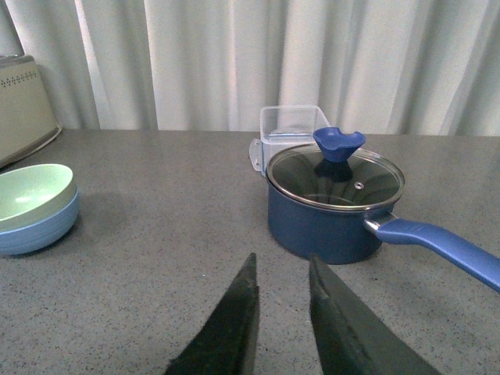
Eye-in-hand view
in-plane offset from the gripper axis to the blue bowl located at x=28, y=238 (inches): left: 10.4 / down: 6.1
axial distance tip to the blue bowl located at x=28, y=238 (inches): 8.0
